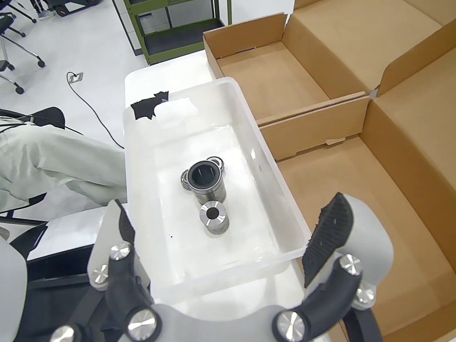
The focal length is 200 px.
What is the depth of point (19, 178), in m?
0.502
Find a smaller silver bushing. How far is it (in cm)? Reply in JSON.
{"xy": [214, 220], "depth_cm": 27.1}
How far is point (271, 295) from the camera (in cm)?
27.3
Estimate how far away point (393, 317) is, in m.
0.237
